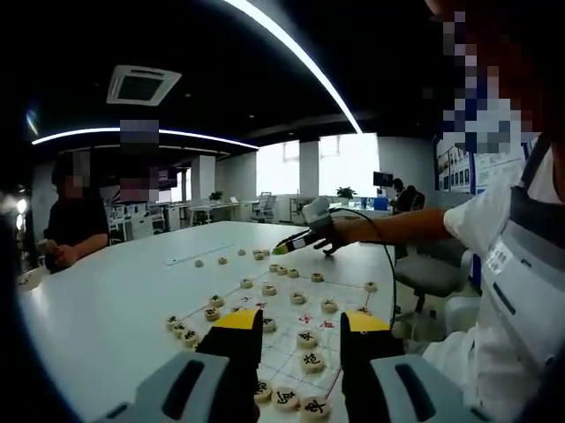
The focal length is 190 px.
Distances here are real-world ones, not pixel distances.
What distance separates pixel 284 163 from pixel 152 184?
381.5 cm

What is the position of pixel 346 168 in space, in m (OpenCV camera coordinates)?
(1.304, -1.461, 4.471)

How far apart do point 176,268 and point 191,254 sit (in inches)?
5.32

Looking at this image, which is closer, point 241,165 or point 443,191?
point 443,191

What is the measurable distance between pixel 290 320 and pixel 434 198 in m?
4.48

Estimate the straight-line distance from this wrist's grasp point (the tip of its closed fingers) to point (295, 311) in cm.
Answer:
18.6

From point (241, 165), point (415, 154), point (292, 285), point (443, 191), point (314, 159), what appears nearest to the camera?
point (292, 285)

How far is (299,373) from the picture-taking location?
0.523 ft

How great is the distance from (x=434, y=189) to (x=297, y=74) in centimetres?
379.7

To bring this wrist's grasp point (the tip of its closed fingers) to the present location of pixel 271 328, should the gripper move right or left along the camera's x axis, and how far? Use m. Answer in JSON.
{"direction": "left", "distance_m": 0.031}

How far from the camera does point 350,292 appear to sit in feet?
1.11

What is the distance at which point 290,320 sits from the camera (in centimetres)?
26.3

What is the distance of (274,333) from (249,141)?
6.05 meters

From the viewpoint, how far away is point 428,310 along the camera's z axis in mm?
1136

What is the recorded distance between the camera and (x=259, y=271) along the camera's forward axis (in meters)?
0.45

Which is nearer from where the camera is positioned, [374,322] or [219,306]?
[374,322]

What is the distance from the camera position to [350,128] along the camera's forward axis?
13.484 feet

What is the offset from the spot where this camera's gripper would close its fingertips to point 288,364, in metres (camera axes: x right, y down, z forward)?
(-0.006, 0.111, 0.049)

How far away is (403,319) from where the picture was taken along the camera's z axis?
1120 millimetres

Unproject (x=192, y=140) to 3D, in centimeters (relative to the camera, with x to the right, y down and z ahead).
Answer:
(-306.2, -255.9, 452.5)

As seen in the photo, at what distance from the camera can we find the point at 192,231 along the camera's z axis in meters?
0.98

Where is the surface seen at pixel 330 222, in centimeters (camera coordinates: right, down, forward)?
(9.4, -0.9, 48.9)

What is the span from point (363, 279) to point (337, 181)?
14.828 ft

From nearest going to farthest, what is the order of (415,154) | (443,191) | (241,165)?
(443,191) → (415,154) → (241,165)

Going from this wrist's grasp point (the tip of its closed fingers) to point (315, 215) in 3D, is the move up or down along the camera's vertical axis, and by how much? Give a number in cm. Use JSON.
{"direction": "up", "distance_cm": 7.8}

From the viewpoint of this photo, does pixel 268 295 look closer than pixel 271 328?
No

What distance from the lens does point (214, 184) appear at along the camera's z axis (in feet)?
20.89
